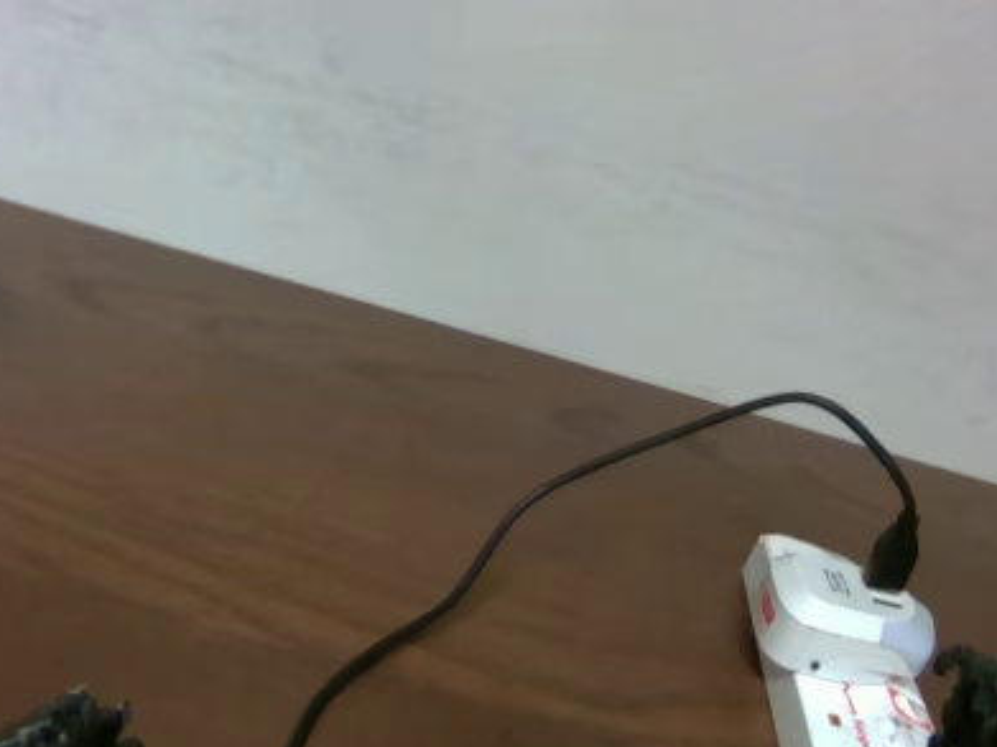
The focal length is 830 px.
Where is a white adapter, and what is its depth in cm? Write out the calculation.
Position in the image: (845, 633)
Edges: (779, 743), (927, 714)
Size in the image = sqrt((927 - 779)^2 + (743 - 714)^2) = 151 px
Physical size: about 5.8 cm
Depth = focal length * physical size / size in the image = 830 * 5.8 / 151 = 31.9 cm
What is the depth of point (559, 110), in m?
0.542
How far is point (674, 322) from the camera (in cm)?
59.7
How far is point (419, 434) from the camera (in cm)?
45.4
